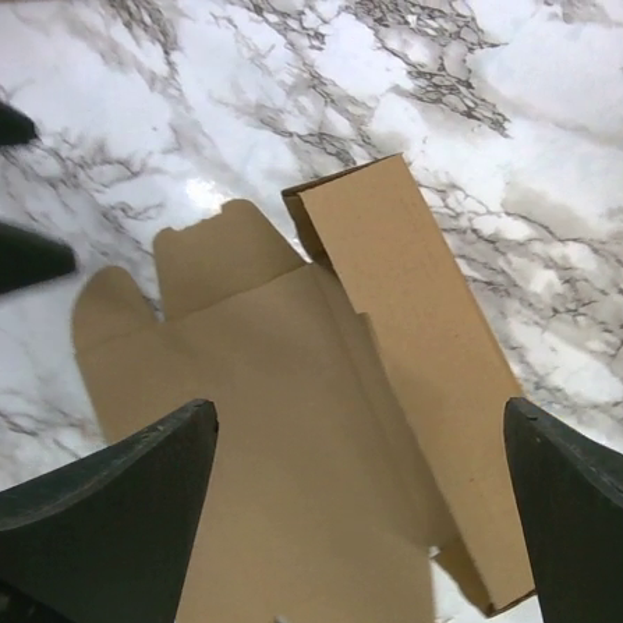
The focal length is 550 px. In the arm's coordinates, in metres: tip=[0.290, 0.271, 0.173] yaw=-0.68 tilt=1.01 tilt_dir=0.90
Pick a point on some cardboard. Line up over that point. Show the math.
Cardboard: at (353, 370)
Spot straight below the gripper: (372, 411)
Error right in the image ≈ -0.010 m
Error up in the image ≈ 0.024 m
Image right, in the arm's axes = (cos(yaw), sin(yaw)) = (cos(-0.68), sin(-0.68)) = (0.778, -0.629)
Image up, in the arm's axes = (-sin(yaw), cos(yaw)) = (0.629, 0.778)
Move = error right · image right + error up · image up = -0.010 · (0.778, -0.629) + 0.024 · (0.629, 0.778) = (0.007, 0.025) m
Goal = tip + move = (0.290, 0.271) + (0.007, 0.025) = (0.297, 0.296) m
Length of the move = √(0.007² + 0.025²) = 0.026 m
Lined up to begin with (within 0.02 m)? 0.026 ≥ 0.02, so no
